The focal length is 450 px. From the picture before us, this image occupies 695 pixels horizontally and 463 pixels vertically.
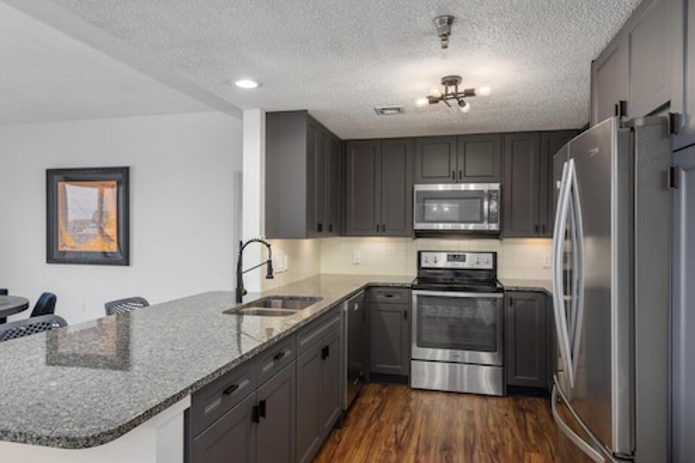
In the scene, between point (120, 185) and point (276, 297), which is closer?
point (276, 297)

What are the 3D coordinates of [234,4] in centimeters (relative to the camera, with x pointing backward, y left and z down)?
(-173, 44, -87)

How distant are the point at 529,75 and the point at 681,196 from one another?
140 cm

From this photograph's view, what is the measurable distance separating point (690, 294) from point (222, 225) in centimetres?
402

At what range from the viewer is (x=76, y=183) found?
495 centimetres

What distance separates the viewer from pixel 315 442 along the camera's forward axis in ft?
8.47

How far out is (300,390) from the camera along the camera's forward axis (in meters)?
2.33

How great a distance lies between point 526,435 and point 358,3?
2855mm

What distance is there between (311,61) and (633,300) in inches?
70.8

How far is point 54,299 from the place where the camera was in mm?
3930

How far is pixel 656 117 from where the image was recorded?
1.43m

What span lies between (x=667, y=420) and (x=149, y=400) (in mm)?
1565

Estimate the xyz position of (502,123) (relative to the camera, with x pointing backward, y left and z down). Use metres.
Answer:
(-3.72, -1.28, -0.90)

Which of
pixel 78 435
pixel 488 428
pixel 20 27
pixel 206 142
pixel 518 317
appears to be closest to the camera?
pixel 78 435

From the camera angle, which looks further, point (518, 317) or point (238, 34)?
point (518, 317)

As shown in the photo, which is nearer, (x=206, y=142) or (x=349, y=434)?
(x=349, y=434)

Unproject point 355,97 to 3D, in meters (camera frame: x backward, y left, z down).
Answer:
(-3.01, -0.05, -0.90)

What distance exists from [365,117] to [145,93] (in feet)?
6.57

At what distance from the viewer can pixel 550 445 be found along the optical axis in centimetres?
290

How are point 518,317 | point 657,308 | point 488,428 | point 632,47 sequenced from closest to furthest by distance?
point 657,308
point 632,47
point 488,428
point 518,317

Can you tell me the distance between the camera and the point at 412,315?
3934 mm

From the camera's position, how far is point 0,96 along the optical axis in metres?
4.02

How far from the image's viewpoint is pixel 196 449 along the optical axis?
1.39 m
